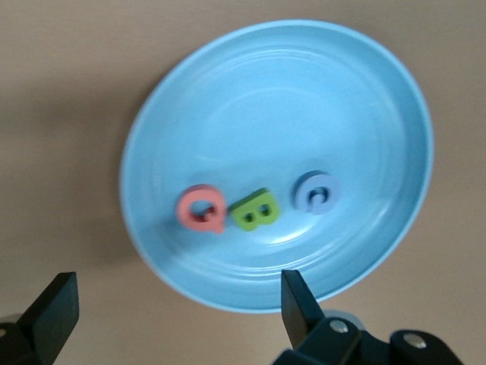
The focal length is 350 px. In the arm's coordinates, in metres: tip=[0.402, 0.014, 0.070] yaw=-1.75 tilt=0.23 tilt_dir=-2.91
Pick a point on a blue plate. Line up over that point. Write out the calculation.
Blue plate: pixel (280, 101)
Going straight down, the gripper lands at: (174, 207)
Offset right in the picture ≈ 0.069 m
Offset up in the picture ≈ 0.068 m
Picture right, in the arm's axes = (cos(yaw), sin(yaw)) = (cos(-1.75), sin(-1.75)) = (-0.178, -0.984)
Picture up, in the arm's axes = (-sin(yaw), cos(yaw)) = (0.984, -0.178)
Move = offset right × picture right + offset up × picture up = 0.069 × (-0.178, -0.984) + 0.068 × (0.984, -0.178) = (0.055, -0.080) m
Target = tip + move = (0.402, 0.014) + (0.055, -0.080) = (0.457, -0.066) m
Length of the move = √(0.055² + (-0.080)²) = 0.097 m
Lined up before the move (within 0.02 m)? 0.097 ≥ 0.02, so no
